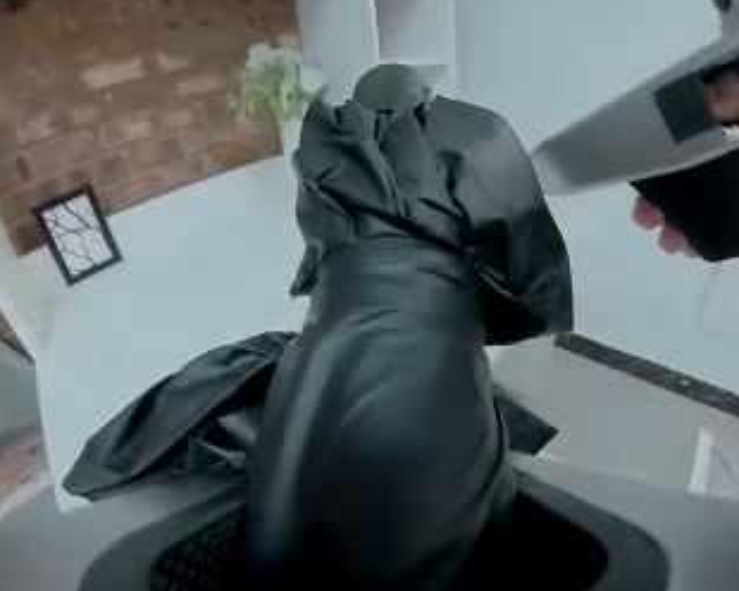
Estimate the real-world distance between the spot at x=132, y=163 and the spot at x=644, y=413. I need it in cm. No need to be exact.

163 centimeters

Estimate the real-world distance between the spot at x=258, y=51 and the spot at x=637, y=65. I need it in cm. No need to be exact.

98 centimeters

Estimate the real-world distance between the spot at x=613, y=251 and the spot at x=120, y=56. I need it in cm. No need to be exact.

139 centimeters

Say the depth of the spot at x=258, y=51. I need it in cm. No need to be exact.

52 centimeters

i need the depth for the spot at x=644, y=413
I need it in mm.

1043 millimeters

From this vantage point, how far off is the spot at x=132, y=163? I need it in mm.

619 millimeters

